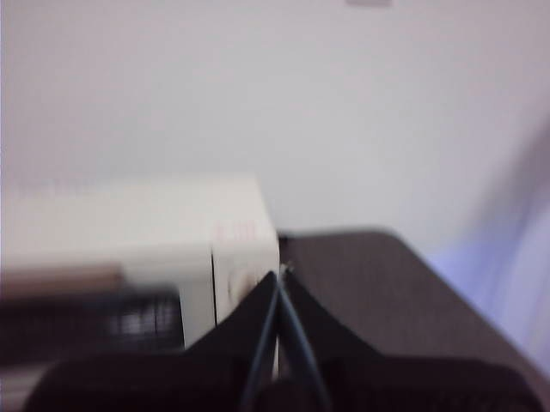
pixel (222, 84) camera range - 68.9 centimetres.
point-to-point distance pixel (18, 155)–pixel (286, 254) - 50.0 centimetres.
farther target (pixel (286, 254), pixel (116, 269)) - Pixel (286, 254).
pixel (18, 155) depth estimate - 66.6 centimetres.
